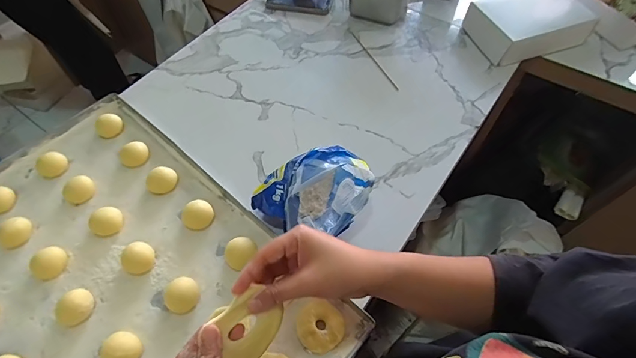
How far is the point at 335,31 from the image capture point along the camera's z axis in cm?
78.9

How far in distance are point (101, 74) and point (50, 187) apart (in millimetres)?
1047

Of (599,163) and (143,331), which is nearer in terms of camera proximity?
(143,331)

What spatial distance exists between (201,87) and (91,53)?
99.0cm

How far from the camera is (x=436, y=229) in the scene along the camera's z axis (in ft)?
3.165

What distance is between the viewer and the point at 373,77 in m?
0.705

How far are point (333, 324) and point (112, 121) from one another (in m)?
0.508

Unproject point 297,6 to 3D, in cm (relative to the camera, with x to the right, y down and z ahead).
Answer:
(-4.9, -39.7, 83.6)

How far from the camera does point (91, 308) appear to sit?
1.546ft

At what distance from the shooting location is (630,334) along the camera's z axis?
233 mm

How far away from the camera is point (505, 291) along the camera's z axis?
34.1cm

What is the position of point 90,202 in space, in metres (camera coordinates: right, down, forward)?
(-0.364, 0.037, 0.560)

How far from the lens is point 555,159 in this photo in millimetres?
945

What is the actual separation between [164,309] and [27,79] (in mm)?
1751

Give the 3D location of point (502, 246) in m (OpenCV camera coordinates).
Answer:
(0.417, 0.154, 0.842)

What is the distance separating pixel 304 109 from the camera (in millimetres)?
669

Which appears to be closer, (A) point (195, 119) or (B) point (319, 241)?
(B) point (319, 241)

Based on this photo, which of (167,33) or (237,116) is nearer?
(237,116)

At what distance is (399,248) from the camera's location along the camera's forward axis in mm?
549

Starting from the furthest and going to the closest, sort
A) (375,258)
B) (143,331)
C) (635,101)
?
1. (635,101)
2. (143,331)
3. (375,258)

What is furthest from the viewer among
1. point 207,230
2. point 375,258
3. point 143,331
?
point 207,230

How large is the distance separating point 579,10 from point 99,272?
97.2 cm

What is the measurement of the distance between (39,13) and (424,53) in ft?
4.298
